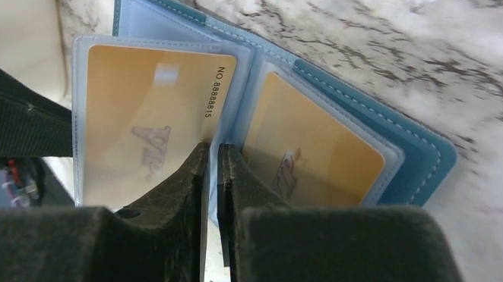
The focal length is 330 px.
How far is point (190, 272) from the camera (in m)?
0.08
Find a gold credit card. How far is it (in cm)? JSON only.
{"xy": [156, 89], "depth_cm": 11.8}
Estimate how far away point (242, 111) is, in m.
0.14
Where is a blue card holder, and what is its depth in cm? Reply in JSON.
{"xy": [180, 23], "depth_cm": 13.4}
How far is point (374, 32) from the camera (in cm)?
10.1
